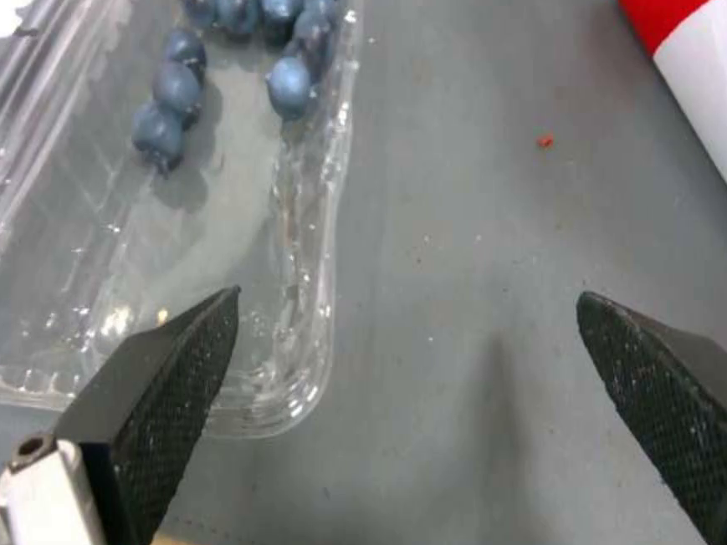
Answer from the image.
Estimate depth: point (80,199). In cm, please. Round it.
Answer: Approximately 17cm.
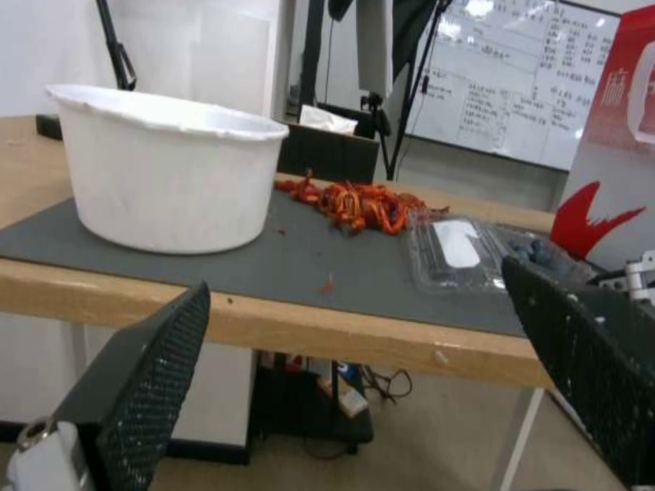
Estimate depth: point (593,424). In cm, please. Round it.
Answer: Approximately 8cm.
